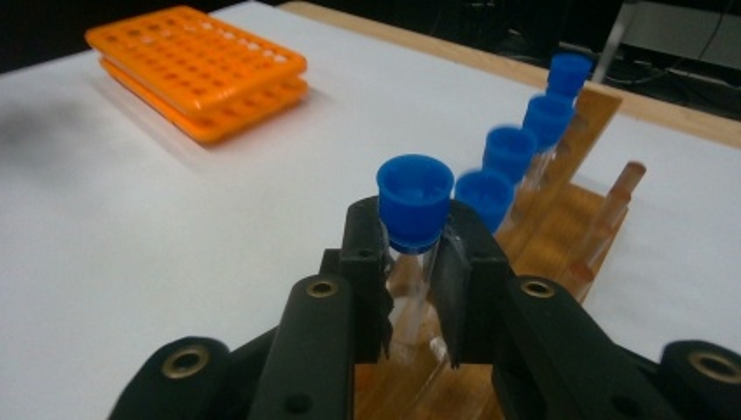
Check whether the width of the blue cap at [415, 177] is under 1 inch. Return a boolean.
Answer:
True
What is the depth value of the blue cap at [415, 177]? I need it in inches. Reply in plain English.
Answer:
The estimated depth of the blue cap at [415, 177] from the camera is 3.3 inches.
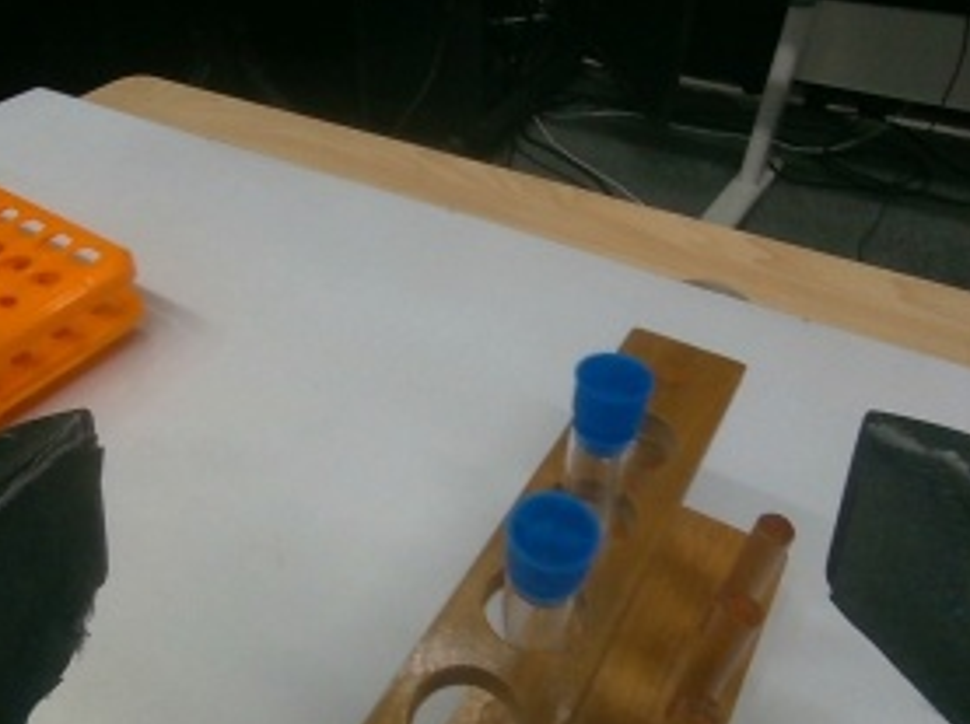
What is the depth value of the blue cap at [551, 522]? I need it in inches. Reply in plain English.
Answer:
The estimated depth of the blue cap at [551, 522] from the camera is 5.4 inches.
